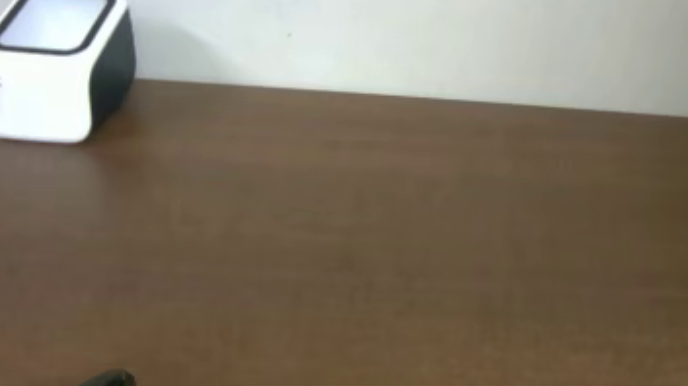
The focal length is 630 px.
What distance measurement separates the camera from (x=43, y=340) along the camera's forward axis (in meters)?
0.34

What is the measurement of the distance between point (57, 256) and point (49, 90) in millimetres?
160

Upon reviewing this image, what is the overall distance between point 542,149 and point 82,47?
1.256 ft

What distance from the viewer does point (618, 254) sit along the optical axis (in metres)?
0.41

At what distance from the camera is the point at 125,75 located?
583 mm

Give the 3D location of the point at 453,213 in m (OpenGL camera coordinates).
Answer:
(0.080, -0.015, -0.450)

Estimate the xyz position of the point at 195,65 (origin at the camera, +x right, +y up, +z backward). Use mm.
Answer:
(-141, 125, -643)

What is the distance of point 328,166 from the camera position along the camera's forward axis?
0.50 metres

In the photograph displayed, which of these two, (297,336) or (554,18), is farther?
(554,18)

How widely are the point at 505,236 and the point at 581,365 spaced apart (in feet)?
0.39

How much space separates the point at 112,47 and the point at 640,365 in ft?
1.51

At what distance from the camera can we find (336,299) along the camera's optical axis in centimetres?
37.0

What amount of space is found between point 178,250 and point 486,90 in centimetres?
35.6

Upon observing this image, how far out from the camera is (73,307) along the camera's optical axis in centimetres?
36.5

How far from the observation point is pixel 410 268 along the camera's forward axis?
1.291 ft

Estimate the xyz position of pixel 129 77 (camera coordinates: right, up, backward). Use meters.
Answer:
(-0.187, 0.104, -0.596)

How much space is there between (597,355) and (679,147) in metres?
0.32

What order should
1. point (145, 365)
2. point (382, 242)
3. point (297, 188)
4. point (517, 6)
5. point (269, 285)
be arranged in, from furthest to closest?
point (517, 6), point (297, 188), point (382, 242), point (269, 285), point (145, 365)

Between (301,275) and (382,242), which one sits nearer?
(301,275)

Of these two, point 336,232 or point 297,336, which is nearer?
point 297,336

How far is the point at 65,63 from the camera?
1.656 feet

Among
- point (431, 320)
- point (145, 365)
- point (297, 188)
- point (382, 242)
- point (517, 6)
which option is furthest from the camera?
point (517, 6)

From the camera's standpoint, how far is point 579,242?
420 mm
